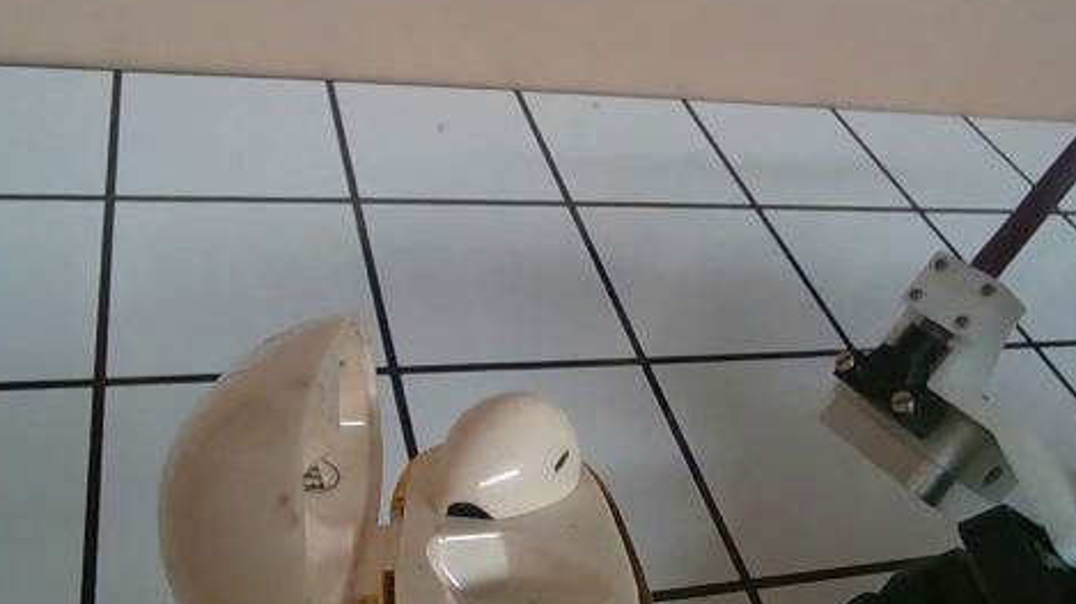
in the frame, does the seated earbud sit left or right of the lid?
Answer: right
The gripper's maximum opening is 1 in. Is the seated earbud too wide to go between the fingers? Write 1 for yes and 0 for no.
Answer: 0
